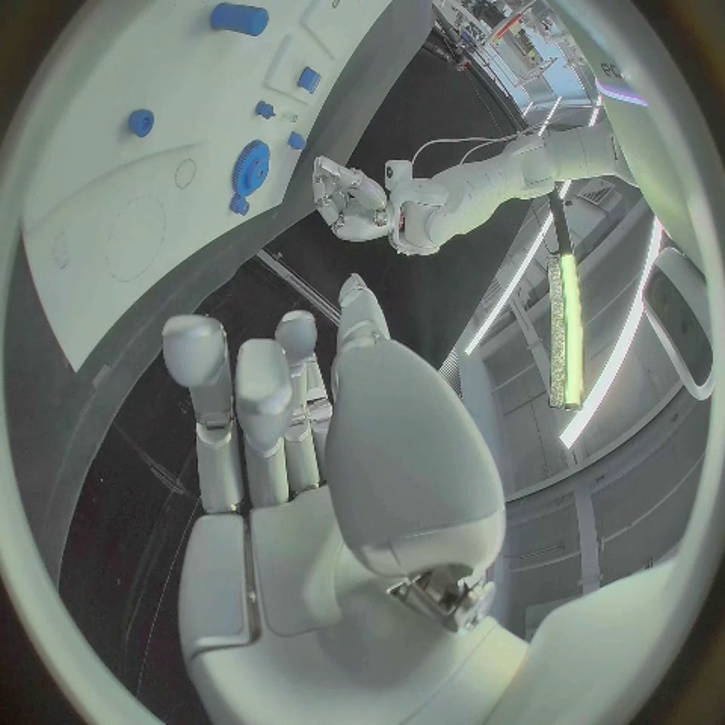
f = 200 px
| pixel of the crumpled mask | can't see any crumpled mask |
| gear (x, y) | (x=252, y=160) |
